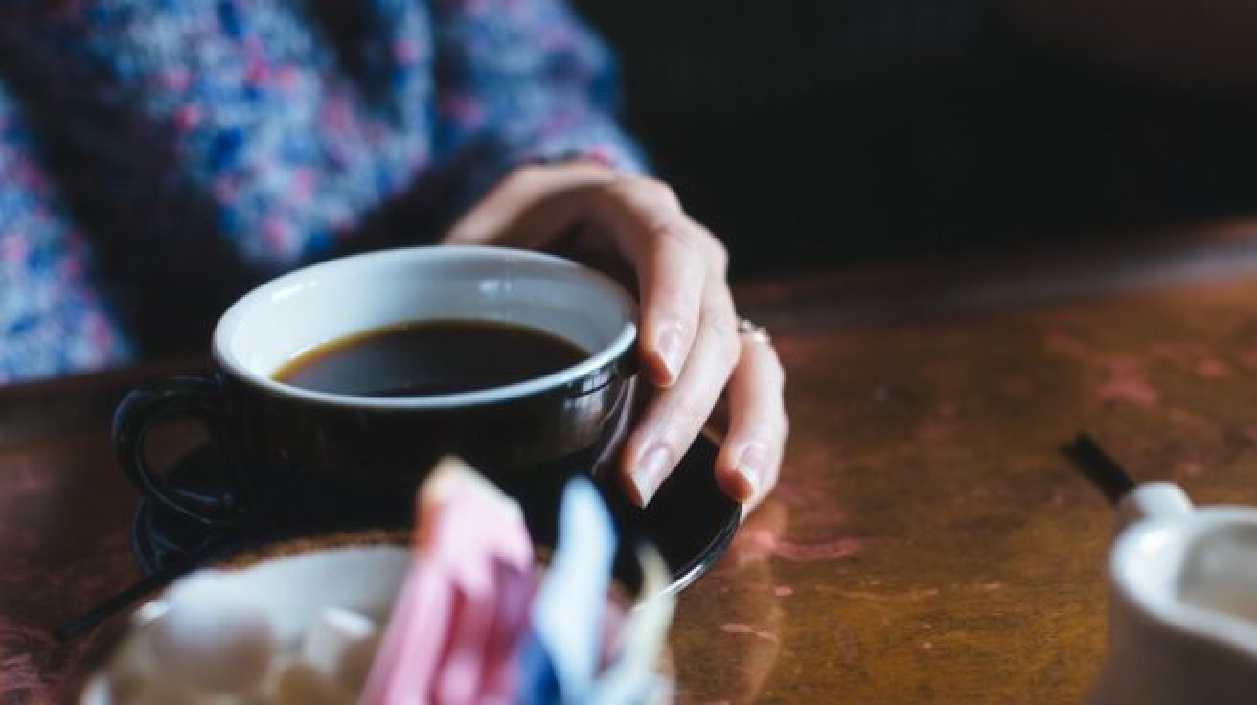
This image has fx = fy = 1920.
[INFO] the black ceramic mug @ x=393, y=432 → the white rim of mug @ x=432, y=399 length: 1.1 cm
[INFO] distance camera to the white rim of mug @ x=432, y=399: 43.5 cm
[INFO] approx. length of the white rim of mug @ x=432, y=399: 10.2 cm
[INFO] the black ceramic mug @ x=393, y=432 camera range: 43.6 cm
